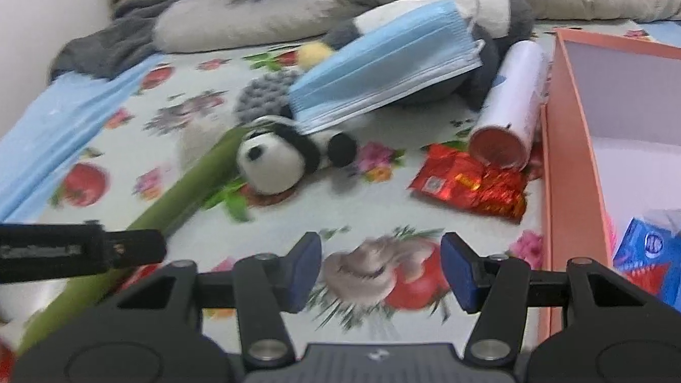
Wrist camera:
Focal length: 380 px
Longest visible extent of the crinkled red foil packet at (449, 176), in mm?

99 millimetres

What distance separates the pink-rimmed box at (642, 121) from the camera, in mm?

335 millimetres

